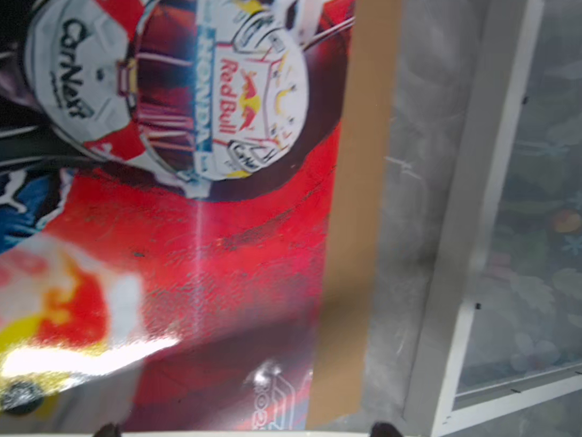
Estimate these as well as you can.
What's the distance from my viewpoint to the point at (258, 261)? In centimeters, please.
18.3 cm
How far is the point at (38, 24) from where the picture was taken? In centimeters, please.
11.8 cm
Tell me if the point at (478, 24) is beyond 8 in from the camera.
Yes
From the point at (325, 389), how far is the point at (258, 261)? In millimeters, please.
99 mm
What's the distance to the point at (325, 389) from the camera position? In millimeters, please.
225 mm
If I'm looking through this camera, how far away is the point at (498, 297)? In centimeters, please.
33.5 cm
